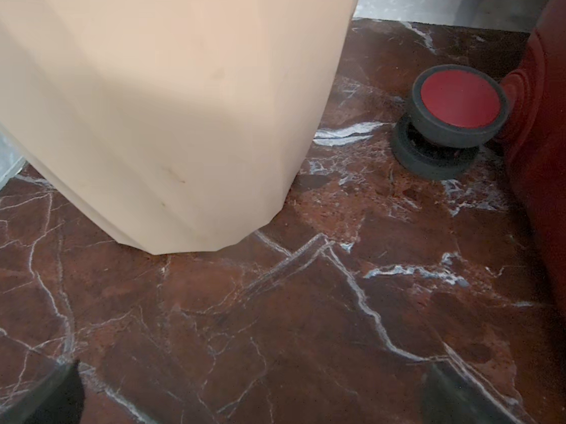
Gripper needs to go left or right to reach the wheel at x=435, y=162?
right
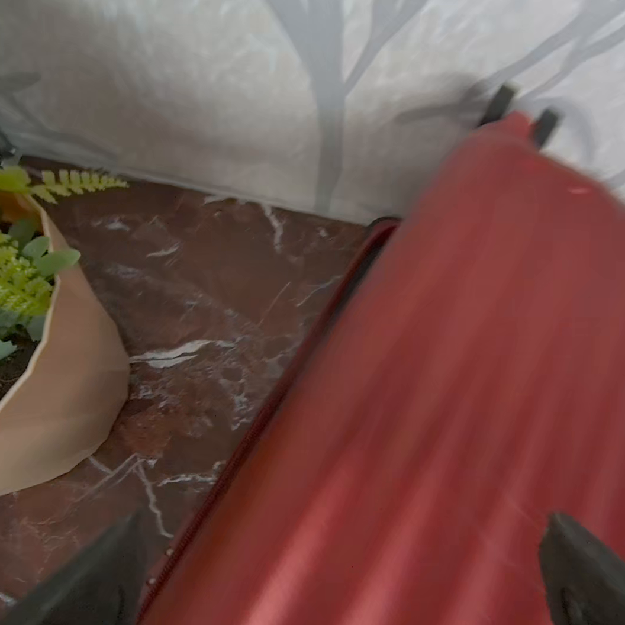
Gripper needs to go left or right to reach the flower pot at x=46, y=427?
left
